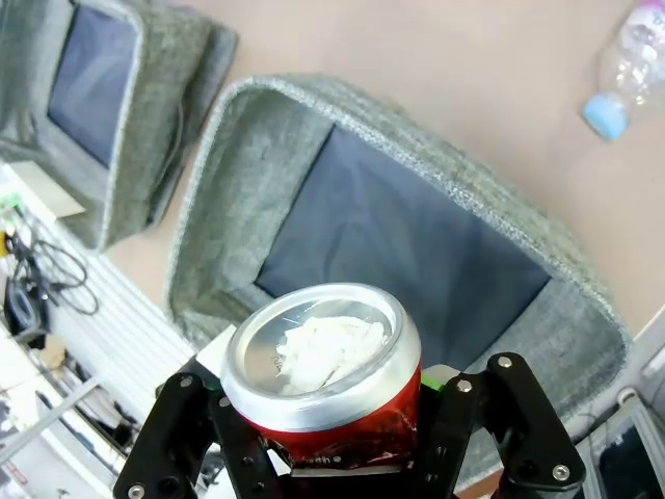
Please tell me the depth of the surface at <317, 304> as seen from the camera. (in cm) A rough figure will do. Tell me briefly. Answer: Along the camera's viewing axis, the surface at <317, 304> is 12 cm out.
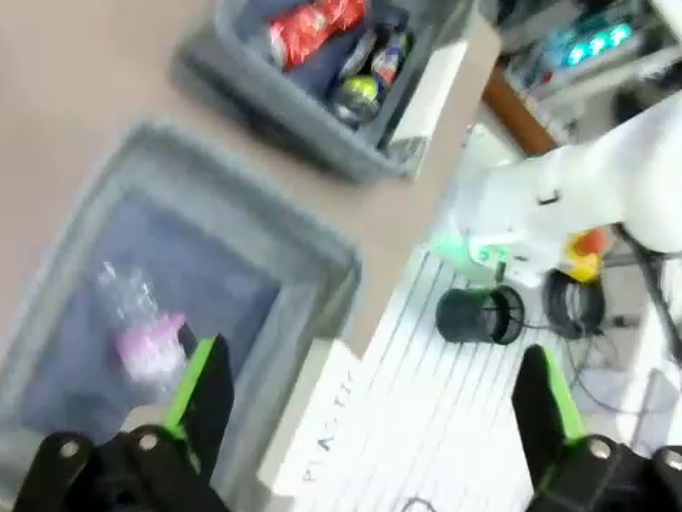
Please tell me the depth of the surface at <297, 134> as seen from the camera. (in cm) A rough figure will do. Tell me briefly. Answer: Along the camera's viewing axis, the surface at <297, 134> is 44 cm out.
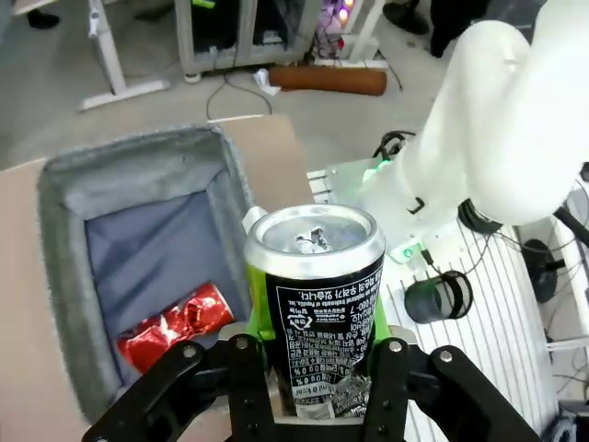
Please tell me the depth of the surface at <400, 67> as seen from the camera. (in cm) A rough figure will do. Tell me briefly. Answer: Along the camera's viewing axis, the surface at <400, 67> is 182 cm out.
